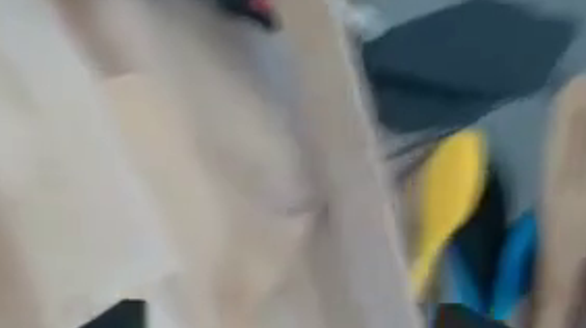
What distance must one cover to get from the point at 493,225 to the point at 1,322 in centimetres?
28.3

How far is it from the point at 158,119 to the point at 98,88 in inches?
1.85

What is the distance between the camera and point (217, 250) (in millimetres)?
436

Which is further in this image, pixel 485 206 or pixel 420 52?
pixel 420 52

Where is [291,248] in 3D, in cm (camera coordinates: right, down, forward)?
(-0.2, 5.7, 45.8)

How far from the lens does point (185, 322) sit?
0.403 meters

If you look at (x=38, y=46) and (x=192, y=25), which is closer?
(x=38, y=46)

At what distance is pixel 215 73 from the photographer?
51.0 cm

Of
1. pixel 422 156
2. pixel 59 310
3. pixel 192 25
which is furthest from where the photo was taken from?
pixel 192 25

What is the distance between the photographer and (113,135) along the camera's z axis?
17.74 inches

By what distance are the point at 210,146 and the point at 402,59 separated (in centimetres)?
14.2

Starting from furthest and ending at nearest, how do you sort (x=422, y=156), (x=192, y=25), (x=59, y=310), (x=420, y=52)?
(x=192, y=25) > (x=420, y=52) > (x=422, y=156) > (x=59, y=310)

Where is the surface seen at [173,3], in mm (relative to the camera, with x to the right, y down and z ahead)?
(-94, -125, 528)

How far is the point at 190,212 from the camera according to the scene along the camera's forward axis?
1.454ft

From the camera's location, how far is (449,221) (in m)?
0.389

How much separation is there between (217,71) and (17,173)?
17.0 cm

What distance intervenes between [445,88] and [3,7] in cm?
30.7

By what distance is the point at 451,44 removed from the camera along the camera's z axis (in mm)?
453

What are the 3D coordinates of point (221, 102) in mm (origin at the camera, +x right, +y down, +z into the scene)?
(-54, -45, 498)

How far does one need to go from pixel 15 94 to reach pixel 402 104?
0.252 m

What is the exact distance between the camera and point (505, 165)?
394 mm

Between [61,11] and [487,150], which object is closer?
[487,150]

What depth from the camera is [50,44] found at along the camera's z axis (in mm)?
469
